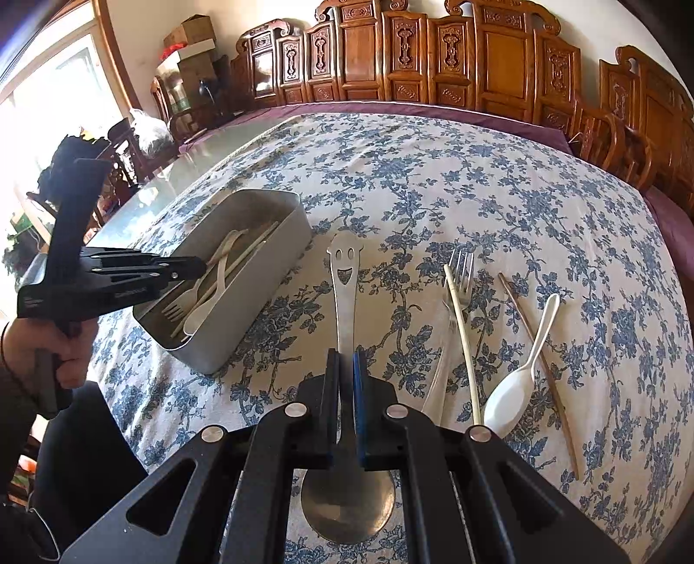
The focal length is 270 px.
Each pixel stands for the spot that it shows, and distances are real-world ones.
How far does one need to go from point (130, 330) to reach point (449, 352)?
15.12 inches

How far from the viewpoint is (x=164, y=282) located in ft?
0.54

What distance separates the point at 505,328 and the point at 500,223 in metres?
0.14

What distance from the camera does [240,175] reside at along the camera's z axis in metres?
0.46

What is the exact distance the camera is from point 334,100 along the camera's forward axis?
1197mm

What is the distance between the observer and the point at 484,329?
20.5 cm

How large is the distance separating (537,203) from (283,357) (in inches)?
15.04

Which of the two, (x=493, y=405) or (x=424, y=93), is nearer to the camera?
(x=493, y=405)

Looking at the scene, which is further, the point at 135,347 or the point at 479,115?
the point at 479,115

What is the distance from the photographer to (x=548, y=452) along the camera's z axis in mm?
132

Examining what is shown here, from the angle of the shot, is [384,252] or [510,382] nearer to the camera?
[510,382]

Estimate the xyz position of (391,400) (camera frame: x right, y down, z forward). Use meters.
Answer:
(0.016, 0.039, 0.090)

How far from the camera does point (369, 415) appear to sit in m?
0.08

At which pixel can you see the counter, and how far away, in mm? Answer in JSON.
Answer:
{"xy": [477, 182], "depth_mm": 333}

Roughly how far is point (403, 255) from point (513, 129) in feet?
3.03

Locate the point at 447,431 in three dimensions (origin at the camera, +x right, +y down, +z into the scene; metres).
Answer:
(0.033, 0.045, 0.073)

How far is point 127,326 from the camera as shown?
0.28m

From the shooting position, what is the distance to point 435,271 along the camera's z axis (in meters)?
0.25
